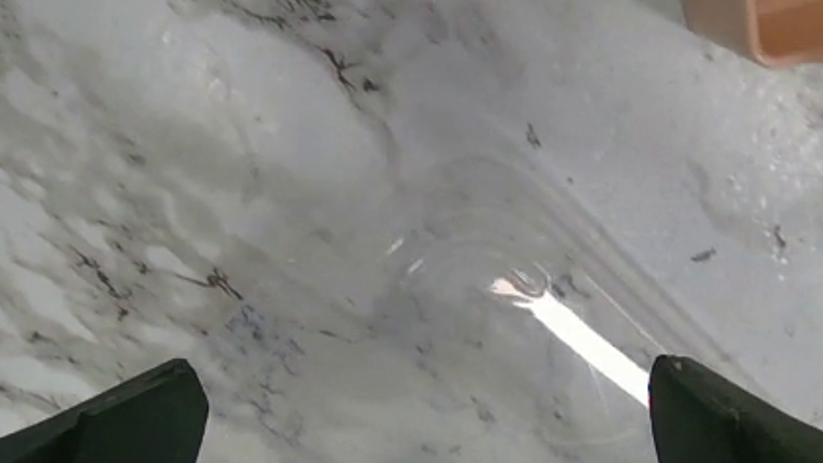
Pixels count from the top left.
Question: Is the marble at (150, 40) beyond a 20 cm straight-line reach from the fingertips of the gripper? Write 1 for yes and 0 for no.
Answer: 0

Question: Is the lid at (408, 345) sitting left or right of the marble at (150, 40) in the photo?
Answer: right

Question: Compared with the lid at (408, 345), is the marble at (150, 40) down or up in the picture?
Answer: up

